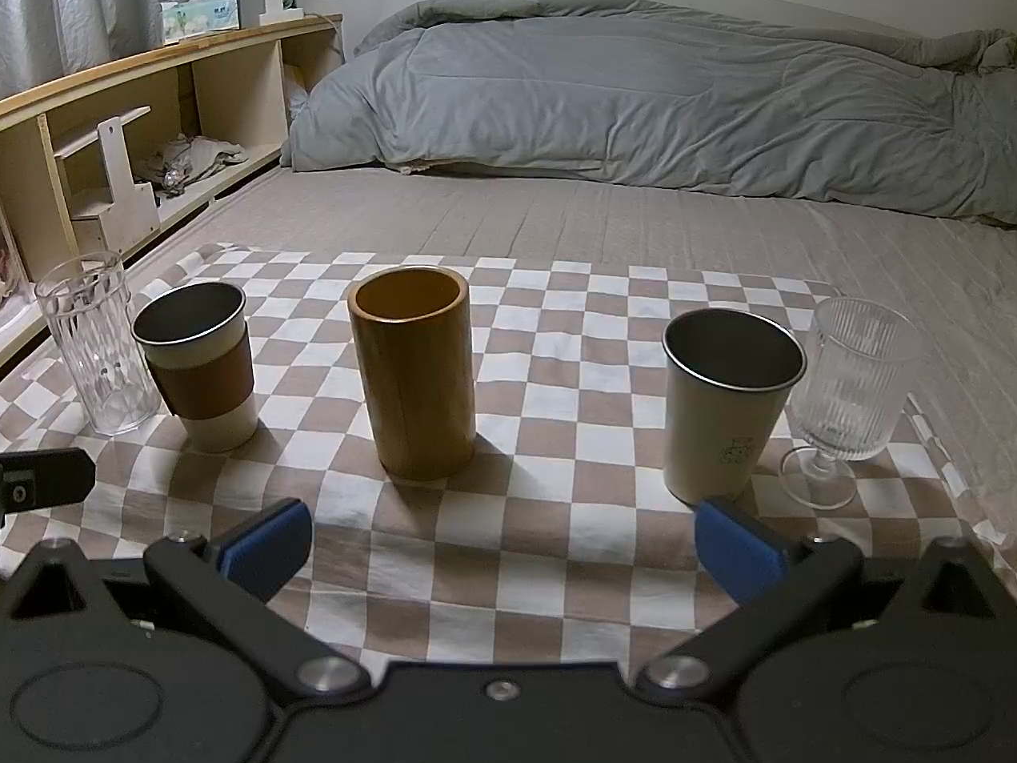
Sliding the sleeved cup at pixel [199, 364] toward the cream metal cup at pixel [728, 412]? Push it left or right, as the camera sees it?
Answer: Right.
Taking x as the pixel column, increasing rightward, which object would argmin over x return: the bamboo cup at pixel [414, 372] or the cream metal cup at pixel [728, 412]?
Answer: The bamboo cup.
If you scanned the image starting at its left edge, which would you reach last, the sleeved cup at pixel [199, 364] or the bamboo cup at pixel [414, 372]?
Answer: The bamboo cup.
